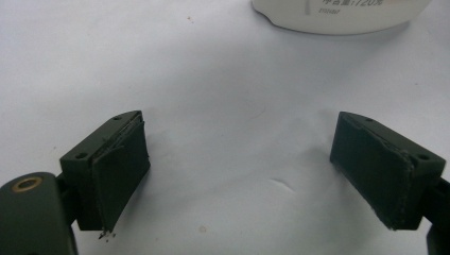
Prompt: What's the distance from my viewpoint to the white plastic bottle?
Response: around 4.7 in

